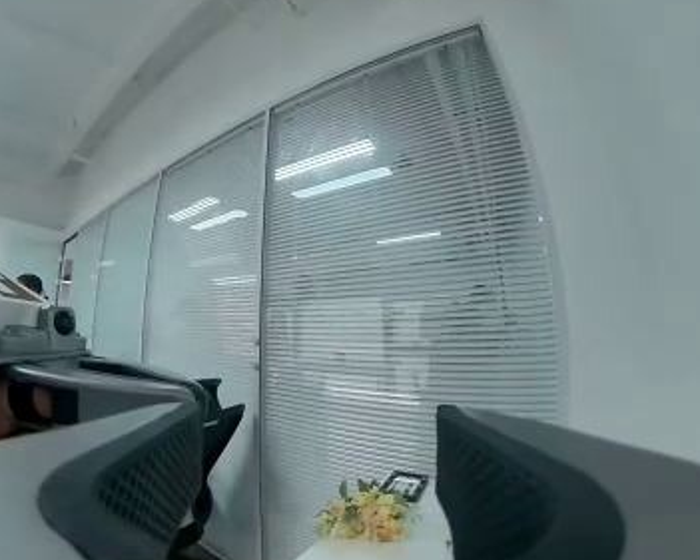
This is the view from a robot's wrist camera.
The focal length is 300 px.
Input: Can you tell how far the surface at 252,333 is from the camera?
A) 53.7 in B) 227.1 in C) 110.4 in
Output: A)
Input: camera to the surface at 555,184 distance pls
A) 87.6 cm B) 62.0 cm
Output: A)
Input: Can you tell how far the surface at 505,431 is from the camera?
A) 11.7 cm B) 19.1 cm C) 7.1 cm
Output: C)
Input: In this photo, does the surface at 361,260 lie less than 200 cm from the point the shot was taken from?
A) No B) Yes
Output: B)
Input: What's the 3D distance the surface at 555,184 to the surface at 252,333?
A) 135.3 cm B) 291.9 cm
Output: A)
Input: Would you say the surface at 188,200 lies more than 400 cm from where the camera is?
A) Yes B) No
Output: B)
